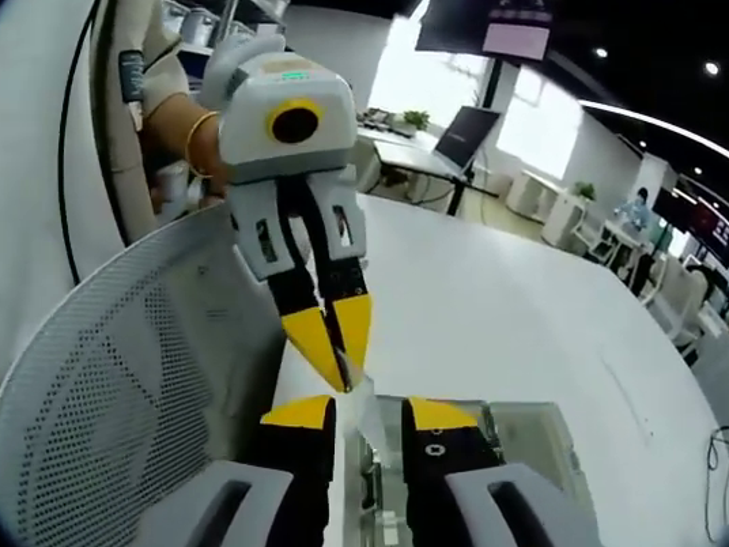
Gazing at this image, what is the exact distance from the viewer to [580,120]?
12.029 feet

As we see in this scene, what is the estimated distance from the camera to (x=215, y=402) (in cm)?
20.1

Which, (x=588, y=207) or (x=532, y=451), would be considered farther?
(x=588, y=207)

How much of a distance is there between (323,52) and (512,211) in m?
4.036

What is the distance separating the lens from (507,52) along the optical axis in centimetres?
54.6

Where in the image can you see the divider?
(366, 432)

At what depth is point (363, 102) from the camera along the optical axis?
4.012 meters

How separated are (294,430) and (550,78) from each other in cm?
587.1

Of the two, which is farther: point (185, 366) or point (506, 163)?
point (506, 163)

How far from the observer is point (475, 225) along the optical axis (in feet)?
2.595

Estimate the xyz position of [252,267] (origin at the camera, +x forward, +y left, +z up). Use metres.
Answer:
(0.139, 0.057, 0.003)

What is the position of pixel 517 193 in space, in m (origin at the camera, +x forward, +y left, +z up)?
(4.102, -2.497, 1.298)

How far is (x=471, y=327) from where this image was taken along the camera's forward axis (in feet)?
1.304

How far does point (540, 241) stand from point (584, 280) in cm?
320.9

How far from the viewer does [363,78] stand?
12.463 feet

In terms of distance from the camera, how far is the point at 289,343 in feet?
0.978

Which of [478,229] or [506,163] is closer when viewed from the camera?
[478,229]

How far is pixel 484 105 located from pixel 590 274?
688 millimetres
